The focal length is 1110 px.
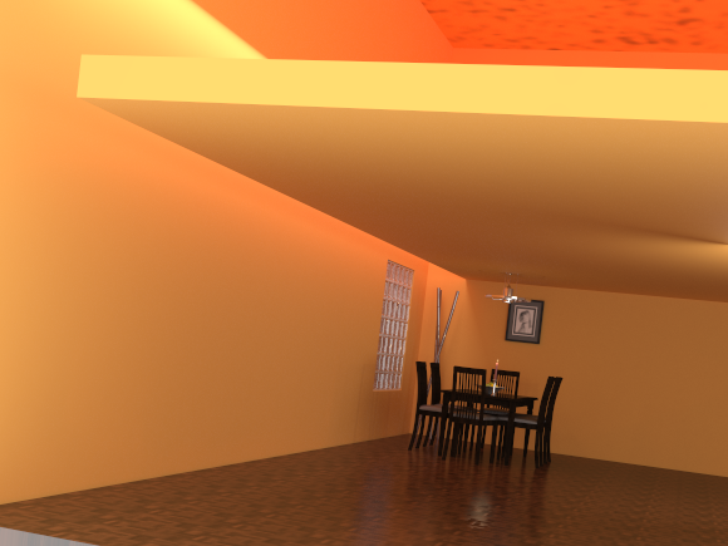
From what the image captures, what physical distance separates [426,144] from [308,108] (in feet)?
2.17

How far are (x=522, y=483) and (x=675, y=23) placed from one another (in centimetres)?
492

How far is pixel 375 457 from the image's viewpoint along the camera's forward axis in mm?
8885

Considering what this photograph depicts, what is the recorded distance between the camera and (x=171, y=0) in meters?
5.95

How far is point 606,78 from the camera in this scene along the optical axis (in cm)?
379

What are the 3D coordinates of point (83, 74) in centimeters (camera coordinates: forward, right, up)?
(436, -110, 77)

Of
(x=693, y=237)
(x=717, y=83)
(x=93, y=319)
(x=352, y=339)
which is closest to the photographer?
(x=717, y=83)

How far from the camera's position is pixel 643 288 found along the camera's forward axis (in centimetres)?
1058

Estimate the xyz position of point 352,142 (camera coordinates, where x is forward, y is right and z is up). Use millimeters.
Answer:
(4702, -52, 543)

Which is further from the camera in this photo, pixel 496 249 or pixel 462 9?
pixel 462 9

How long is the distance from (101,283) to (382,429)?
5815mm

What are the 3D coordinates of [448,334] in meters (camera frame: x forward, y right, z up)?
(11.99, 0.90, -0.66)

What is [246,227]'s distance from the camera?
718 cm

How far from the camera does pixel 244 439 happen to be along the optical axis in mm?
7445

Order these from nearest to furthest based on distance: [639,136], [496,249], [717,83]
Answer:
[717,83], [639,136], [496,249]

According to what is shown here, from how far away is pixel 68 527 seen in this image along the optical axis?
443 centimetres

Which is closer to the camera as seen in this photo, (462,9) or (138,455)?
(138,455)

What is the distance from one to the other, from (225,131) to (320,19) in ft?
12.0

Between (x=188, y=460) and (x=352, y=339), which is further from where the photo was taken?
(x=352, y=339)

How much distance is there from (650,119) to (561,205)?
2120 mm

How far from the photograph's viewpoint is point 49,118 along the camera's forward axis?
16.2 ft

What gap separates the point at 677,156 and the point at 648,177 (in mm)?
510

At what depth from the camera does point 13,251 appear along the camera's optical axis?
15.5 feet
